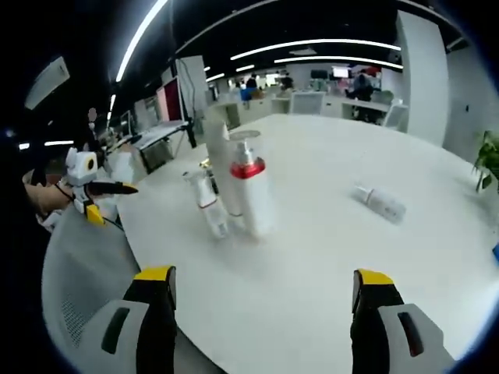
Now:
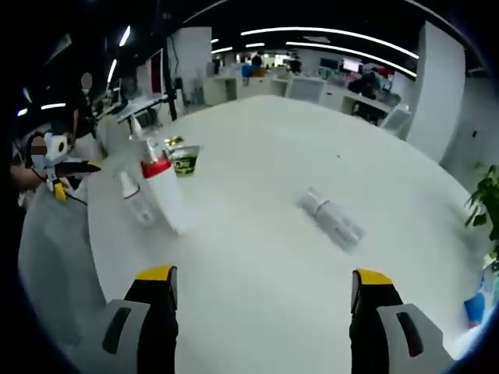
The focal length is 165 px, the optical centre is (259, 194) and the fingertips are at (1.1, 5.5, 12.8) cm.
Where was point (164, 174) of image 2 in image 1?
[259, 174]
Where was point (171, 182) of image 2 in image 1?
[263, 183]
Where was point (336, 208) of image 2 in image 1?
[381, 193]
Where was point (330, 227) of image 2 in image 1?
[381, 209]
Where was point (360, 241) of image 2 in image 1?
[405, 214]
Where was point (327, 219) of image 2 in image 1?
[377, 203]
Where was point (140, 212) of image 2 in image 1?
[216, 222]
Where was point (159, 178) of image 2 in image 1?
[255, 179]
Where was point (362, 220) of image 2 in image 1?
[402, 198]
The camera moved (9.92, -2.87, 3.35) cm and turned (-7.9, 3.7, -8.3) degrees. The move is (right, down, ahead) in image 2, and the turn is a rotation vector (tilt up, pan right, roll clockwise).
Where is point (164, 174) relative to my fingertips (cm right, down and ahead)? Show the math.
Same point in image 1: (259, 174)
Lens distortion: too large to triangulate
Estimated depth ≈ 15.9 cm
Right of the camera ≈ -10.6 cm
Down from the camera ≈ -2.2 cm
From the fingertips = (right, down, depth) − fingertips = (-10.6, -2.2, 15.9) − (1.1, 5.5, 12.8) = (-11.7, -7.7, 3.1) cm
Between the fingers? no
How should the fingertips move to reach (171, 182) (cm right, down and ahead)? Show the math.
Same point in image 1: (263, 183)
Lens distortion: too large to triangulate
Estimated depth ≈ 17.2 cm
Right of the camera ≈ -10.3 cm
Down from the camera ≈ -1.3 cm
From the fingertips = (right, down, depth) − fingertips = (-10.3, -1.3, 17.2) − (1.1, 5.5, 12.8) = (-11.4, -6.8, 4.4) cm
Between the fingers? no
